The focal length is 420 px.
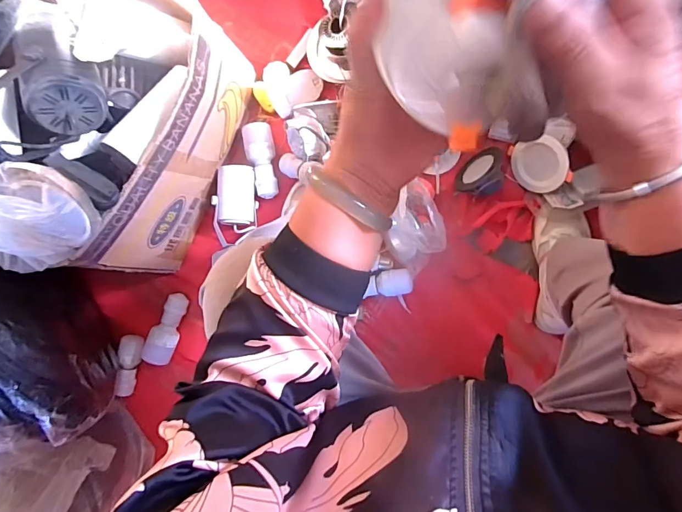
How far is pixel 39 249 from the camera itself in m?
0.573

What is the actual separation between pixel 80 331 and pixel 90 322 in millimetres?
126

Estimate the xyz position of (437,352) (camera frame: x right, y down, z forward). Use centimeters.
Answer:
(19.5, 19.5, 84.5)

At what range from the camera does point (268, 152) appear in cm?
81.9

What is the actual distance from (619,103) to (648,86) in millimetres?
13

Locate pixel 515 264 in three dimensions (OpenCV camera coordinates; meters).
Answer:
(0.333, 0.016, 0.799)

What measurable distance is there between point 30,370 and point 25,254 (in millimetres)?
167

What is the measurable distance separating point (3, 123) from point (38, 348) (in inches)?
12.72

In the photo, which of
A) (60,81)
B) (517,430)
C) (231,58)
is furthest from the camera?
(231,58)

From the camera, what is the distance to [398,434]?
0.290 metres

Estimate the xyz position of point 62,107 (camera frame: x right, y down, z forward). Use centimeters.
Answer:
(-37.5, -20.0, 56.6)

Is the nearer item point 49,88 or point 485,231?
point 49,88

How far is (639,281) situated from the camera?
26.8 centimetres

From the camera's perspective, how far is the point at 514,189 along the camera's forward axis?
0.775 m

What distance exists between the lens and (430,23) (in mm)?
228

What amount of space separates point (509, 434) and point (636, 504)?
0.068 m

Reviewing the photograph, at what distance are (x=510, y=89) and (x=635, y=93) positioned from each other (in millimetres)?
54

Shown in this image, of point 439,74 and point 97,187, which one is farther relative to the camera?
point 97,187

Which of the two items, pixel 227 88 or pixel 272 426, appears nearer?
pixel 272 426

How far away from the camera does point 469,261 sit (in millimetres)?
788

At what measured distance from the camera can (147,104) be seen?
0.646m

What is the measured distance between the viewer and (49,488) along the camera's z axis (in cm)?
68.7

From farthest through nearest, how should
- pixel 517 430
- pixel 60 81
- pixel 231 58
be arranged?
pixel 231 58 → pixel 60 81 → pixel 517 430
